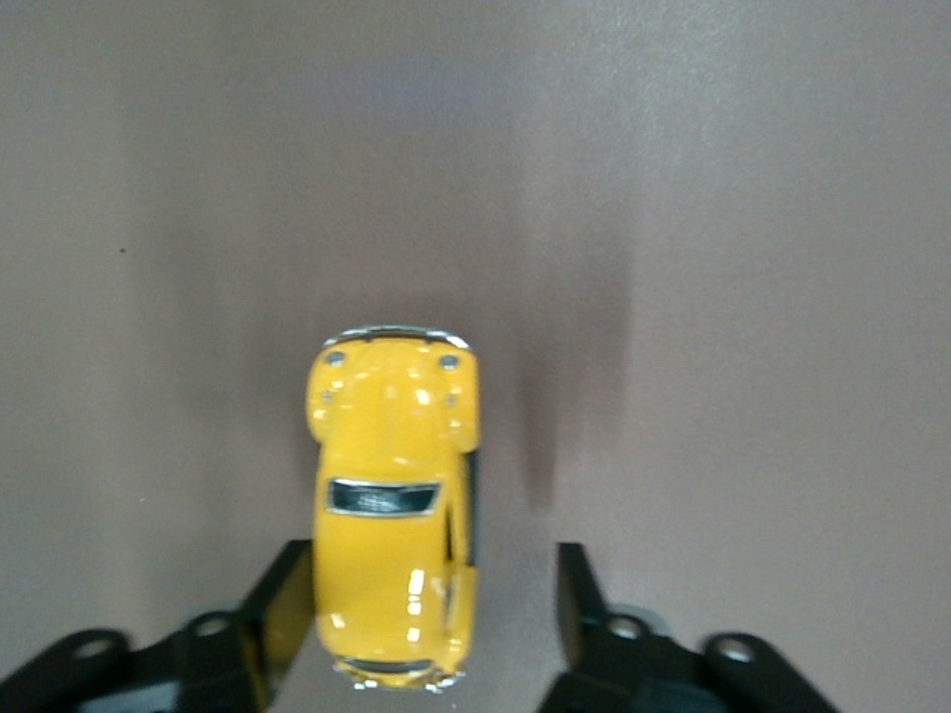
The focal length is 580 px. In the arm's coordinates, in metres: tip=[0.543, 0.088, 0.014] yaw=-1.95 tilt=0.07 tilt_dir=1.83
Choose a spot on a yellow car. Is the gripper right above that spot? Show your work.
Yellow car: at (391, 389)
Where the gripper would land: (441, 568)
Error right in the picture ≈ -0.010 m
Error up in the picture ≈ 0.054 m
Picture right, in the arm's axes = (cos(yaw), sin(yaw)) = (cos(-1.95), sin(-1.95)) = (-0.370, -0.929)
Picture up, in the arm's axes = (-sin(yaw), cos(yaw)) = (0.929, -0.370)
Move = error right * picture right + error up * picture up = -0.010 * (-0.370, -0.929) + 0.054 * (0.929, -0.370) = (0.054, -0.011) m
New position = tip + move = (0.543, 0.088) + (0.054, -0.011) = (0.597, 0.077) m
Length of the move = sqrt(0.054^2 + (-0.011)^2) = 0.055 m
Lined up (within 0.02 m)? 0.055 >= 0.02, so no
